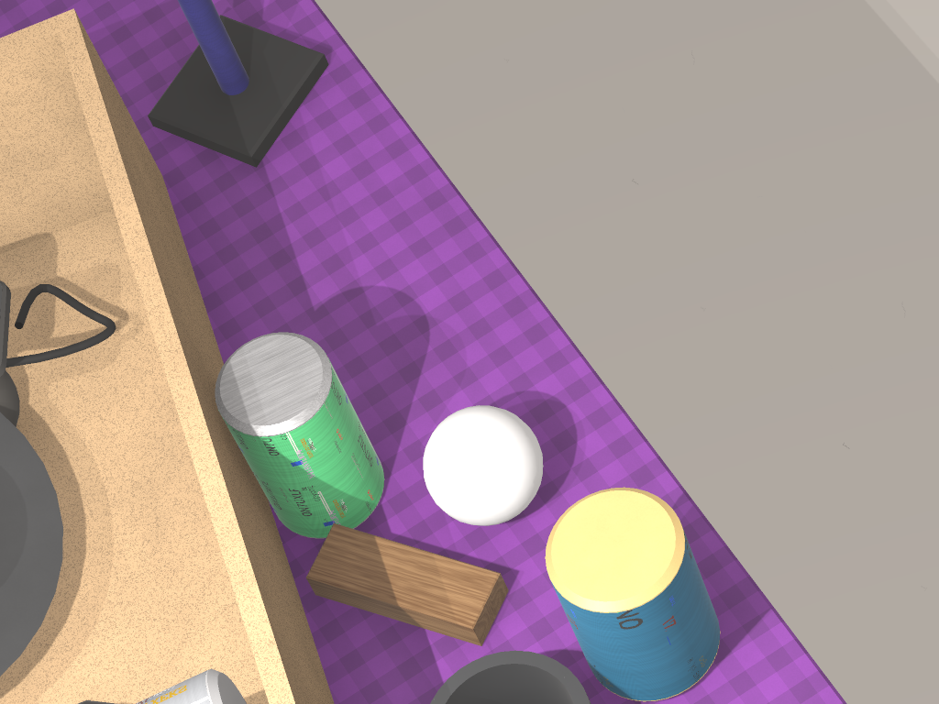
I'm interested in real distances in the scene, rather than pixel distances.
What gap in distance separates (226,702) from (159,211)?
1.234 feet

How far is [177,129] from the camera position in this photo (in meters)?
2.348

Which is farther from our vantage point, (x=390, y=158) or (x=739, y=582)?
(x=390, y=158)

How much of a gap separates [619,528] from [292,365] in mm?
213

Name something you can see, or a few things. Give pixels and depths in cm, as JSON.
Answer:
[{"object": "can", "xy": [633, 593], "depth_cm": 198.6}]

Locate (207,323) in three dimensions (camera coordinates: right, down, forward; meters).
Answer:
(-0.153, -0.017, 2.261)

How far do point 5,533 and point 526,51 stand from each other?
44.27 inches

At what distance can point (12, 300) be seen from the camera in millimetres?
2318

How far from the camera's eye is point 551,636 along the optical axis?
2111 millimetres

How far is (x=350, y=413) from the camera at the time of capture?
2.125 m

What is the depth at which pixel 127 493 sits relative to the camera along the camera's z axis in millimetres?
2224

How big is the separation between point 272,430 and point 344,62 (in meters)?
0.355

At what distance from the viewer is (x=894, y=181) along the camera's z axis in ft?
9.951

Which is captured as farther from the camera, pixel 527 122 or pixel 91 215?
pixel 527 122

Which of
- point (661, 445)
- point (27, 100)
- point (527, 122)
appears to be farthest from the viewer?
point (527, 122)

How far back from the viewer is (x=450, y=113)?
3172 millimetres

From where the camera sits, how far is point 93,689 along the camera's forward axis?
2.159 metres

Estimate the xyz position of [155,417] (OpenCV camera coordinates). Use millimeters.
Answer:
(-183, 38, 2247)
